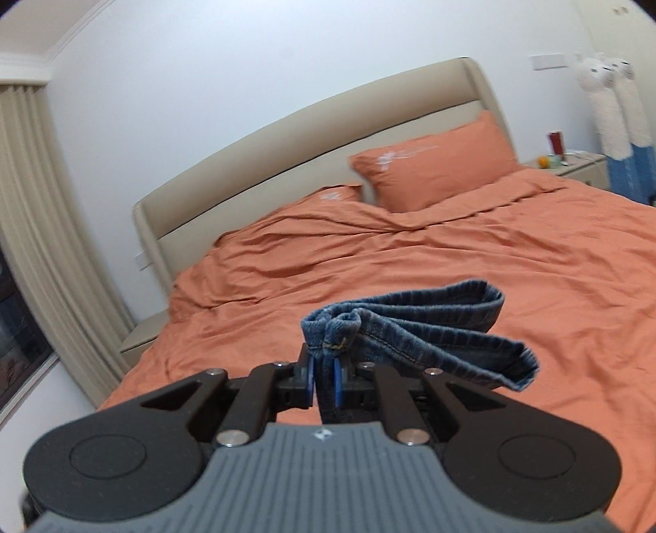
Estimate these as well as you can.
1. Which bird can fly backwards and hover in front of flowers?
The hummingbird
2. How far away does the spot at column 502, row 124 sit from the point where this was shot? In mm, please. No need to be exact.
1087 millimetres
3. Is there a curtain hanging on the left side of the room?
Yes, there is.
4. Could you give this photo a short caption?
Robot gripper holding folded denim in a bedroom
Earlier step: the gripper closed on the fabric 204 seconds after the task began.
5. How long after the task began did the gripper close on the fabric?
The gripper closed on the fabric 204 seconds after the task began.
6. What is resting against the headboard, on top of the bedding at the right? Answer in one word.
Pillow
